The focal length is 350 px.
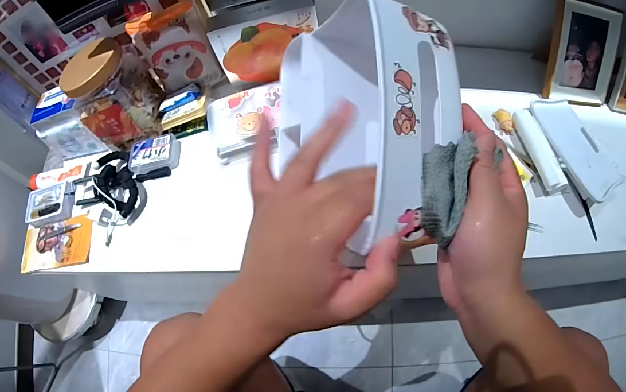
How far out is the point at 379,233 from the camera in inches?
9.04

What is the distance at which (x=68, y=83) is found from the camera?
41.5 cm

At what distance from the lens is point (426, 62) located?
0.823 ft

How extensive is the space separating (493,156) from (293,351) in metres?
0.679

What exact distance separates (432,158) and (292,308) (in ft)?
0.479

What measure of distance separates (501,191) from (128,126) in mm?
519

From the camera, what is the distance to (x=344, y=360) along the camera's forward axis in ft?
2.423

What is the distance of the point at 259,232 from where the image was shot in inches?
9.97

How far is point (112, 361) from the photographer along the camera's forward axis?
0.780 metres

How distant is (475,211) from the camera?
23.0 cm

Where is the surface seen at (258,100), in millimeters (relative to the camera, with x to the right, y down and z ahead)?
(-82, -147, 520)

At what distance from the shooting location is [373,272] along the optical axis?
0.224m

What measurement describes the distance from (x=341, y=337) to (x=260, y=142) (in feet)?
2.079

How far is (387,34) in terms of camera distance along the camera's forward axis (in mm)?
224

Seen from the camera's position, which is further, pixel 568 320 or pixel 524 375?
pixel 568 320

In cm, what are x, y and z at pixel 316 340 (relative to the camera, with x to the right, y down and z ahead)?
(1.0, 33.6, 77.7)

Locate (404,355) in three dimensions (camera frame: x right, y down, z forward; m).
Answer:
(0.212, 0.356, 0.723)

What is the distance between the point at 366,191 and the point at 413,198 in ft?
0.136

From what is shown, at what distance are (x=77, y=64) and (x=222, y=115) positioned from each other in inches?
9.95
